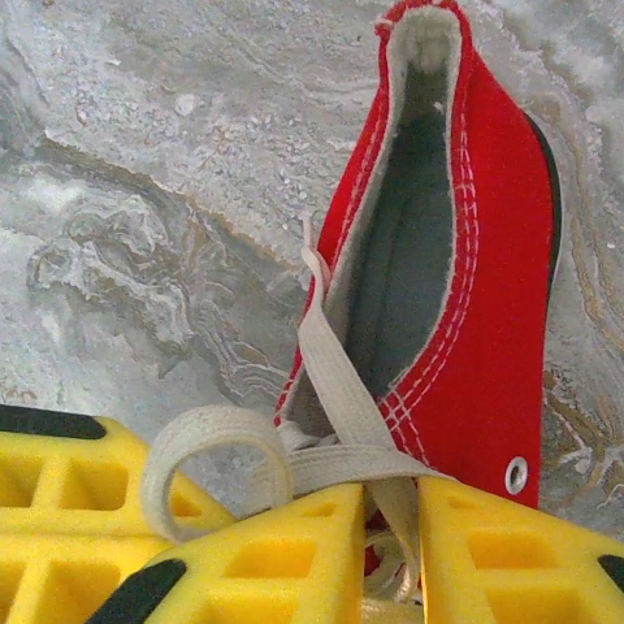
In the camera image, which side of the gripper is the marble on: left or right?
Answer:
left
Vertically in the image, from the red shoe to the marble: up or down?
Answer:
up
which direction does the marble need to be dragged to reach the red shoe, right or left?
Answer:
right
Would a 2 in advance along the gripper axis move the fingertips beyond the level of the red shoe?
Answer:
yes
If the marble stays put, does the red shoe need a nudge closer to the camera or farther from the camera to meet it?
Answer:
farther
